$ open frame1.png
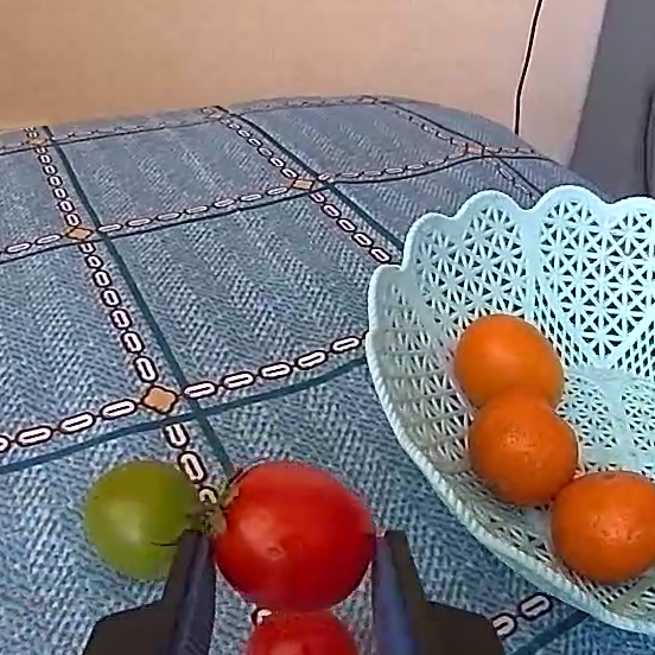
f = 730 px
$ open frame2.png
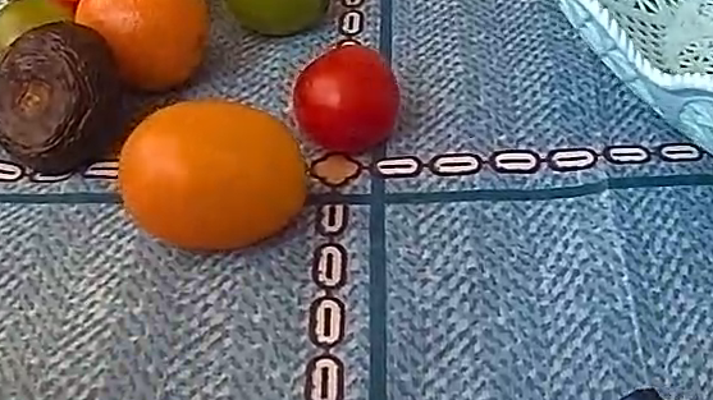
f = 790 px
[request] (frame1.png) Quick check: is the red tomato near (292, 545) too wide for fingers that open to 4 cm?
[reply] No
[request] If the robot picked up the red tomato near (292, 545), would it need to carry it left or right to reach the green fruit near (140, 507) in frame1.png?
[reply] left
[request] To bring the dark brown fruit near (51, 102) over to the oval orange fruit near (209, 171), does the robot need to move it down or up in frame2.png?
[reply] down
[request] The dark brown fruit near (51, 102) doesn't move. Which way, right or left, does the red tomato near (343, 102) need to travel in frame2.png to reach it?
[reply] left
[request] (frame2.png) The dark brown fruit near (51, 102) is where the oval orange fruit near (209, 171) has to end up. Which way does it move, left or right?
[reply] left
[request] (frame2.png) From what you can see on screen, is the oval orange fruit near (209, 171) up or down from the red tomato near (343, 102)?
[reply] down
